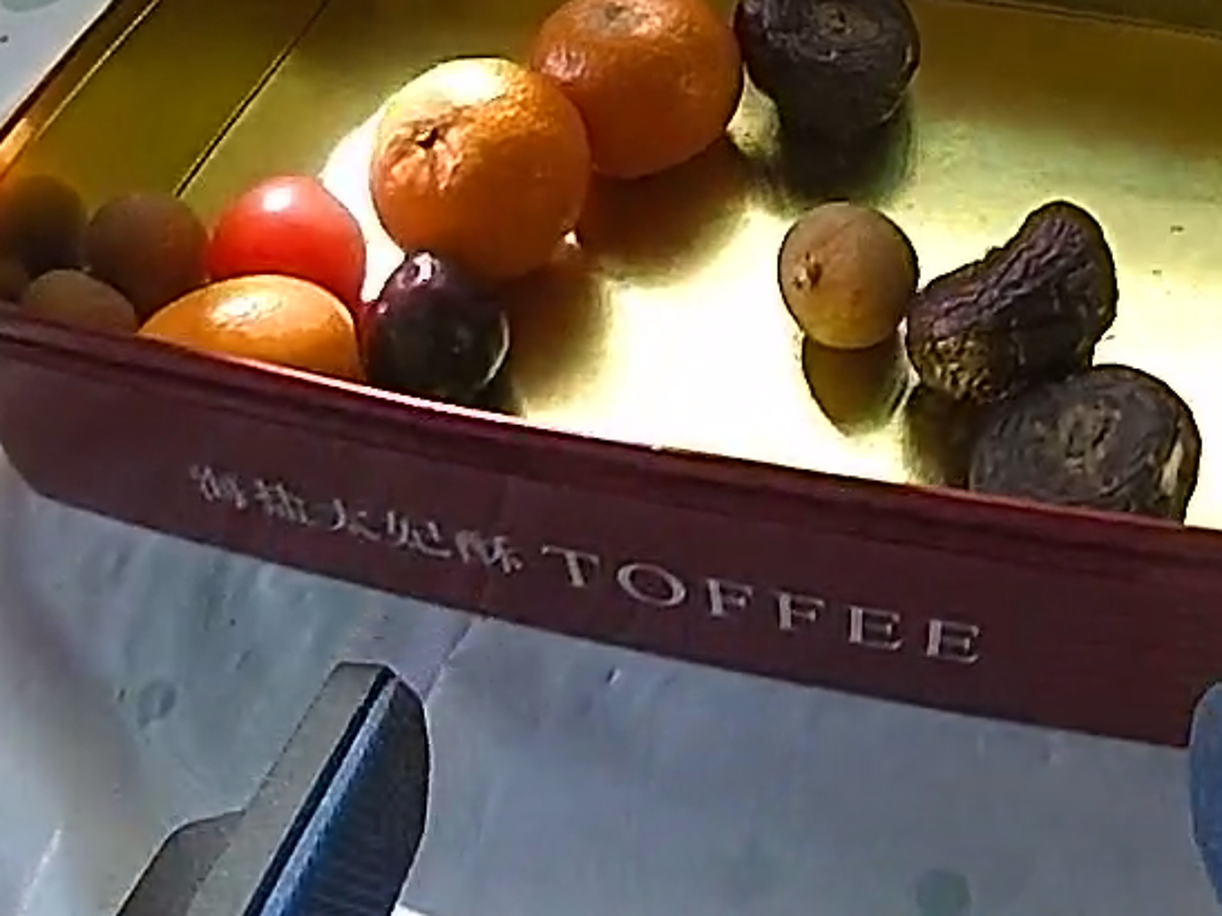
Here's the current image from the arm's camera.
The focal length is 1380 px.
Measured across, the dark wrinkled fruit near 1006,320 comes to 2.2 cm.
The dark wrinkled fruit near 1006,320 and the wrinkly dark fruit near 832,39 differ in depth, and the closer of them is the dark wrinkled fruit.
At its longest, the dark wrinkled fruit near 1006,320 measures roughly 3.6 cm.
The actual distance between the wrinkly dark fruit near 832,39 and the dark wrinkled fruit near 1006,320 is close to 8.4 cm.
